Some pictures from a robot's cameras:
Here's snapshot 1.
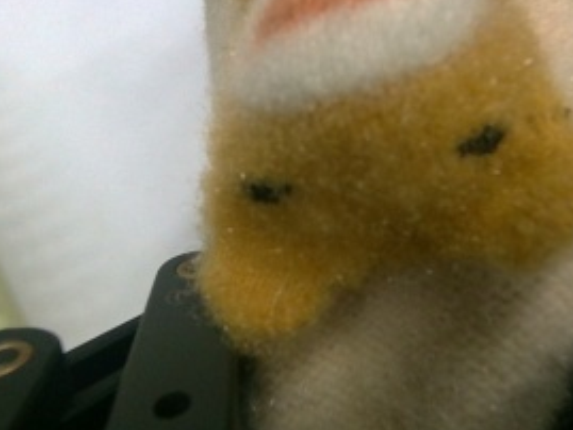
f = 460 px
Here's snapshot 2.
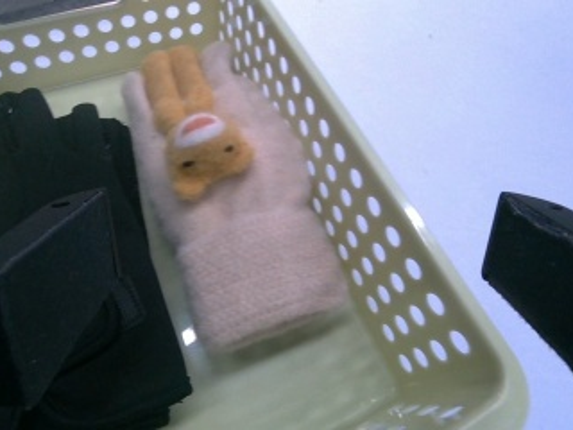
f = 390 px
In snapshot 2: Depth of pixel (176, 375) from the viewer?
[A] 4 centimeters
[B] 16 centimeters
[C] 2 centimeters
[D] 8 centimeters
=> B
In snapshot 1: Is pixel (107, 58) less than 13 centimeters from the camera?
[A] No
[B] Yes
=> A
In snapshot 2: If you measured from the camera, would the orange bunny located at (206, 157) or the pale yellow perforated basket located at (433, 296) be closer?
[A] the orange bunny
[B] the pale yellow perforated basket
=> B
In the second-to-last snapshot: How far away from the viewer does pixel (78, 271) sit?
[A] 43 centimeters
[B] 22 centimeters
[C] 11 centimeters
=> B
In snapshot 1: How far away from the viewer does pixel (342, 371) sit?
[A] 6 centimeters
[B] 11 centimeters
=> A
